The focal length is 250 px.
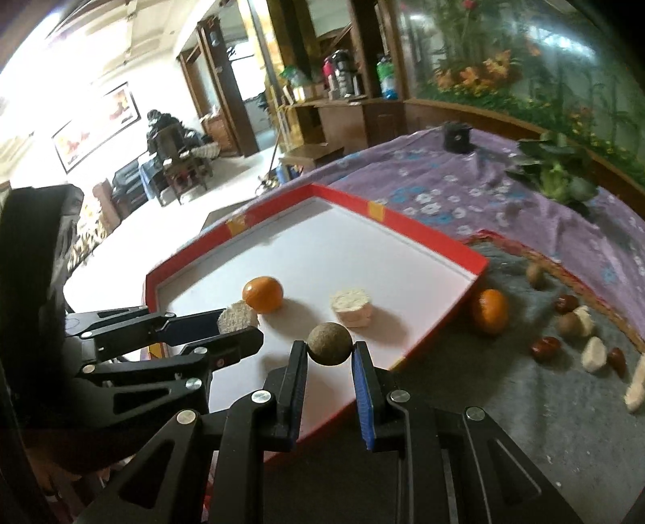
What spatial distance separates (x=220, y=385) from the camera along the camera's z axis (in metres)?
0.165

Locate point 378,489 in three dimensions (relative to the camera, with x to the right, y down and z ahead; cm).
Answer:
(3.2, 12.3, 11.0)

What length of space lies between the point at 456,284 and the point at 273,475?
0.672 feet

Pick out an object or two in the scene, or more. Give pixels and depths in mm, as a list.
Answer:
- grey mat (504, 387): 130 mm
- small brown round fruit (329, 344): 115 mm

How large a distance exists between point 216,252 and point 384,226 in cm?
20.7

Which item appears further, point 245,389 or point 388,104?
point 388,104

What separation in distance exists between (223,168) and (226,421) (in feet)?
12.646

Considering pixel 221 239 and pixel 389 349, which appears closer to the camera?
pixel 389 349

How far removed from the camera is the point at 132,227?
263.0cm

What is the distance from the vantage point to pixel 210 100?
3.031 meters

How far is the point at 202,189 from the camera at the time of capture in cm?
272.7

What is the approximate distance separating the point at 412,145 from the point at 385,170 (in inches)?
5.56

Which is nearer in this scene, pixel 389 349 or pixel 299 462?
pixel 299 462

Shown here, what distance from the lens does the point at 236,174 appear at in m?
2.767

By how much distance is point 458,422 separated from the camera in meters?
0.063

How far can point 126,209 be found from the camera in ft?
9.777

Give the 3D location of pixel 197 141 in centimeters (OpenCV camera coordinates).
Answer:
(-166.5, -190.2, 252.9)

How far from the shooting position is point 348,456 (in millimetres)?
128
